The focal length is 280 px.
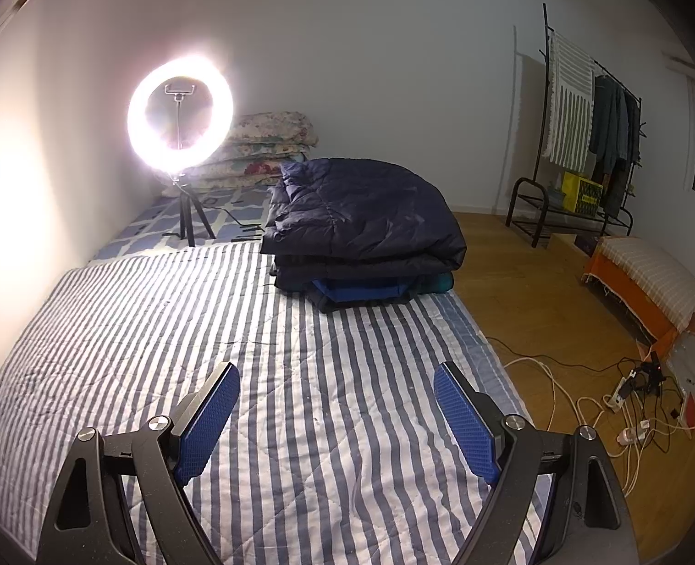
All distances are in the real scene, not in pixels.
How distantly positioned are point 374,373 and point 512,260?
1.274 m

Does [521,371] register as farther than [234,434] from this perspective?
Yes

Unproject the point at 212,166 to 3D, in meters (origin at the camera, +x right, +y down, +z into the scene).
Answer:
(-0.581, -0.506, 1.051)

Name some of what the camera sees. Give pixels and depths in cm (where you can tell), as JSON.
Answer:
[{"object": "clothes rack", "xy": [546, 98]}, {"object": "orange cushioned bench", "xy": [645, 282]}, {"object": "power strip", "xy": [619, 401]}, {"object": "quilt", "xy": [205, 328], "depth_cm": 40.9}]

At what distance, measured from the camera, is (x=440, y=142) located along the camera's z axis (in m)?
1.498

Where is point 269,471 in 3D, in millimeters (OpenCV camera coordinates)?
(-75, 185, 225)

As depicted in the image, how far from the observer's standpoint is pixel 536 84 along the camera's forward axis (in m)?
1.226

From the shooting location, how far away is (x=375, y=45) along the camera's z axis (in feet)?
3.697

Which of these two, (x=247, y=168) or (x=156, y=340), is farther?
(x=247, y=168)

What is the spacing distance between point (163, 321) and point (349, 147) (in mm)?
1380

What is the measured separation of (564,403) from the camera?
1.971 ft

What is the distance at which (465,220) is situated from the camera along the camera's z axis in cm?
167.1

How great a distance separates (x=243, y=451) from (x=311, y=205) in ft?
1.059

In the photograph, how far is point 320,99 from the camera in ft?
4.205

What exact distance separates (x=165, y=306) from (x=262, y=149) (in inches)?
32.29

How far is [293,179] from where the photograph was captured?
1.486 feet

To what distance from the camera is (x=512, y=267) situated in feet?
4.027

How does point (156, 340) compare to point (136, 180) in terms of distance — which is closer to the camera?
point (156, 340)
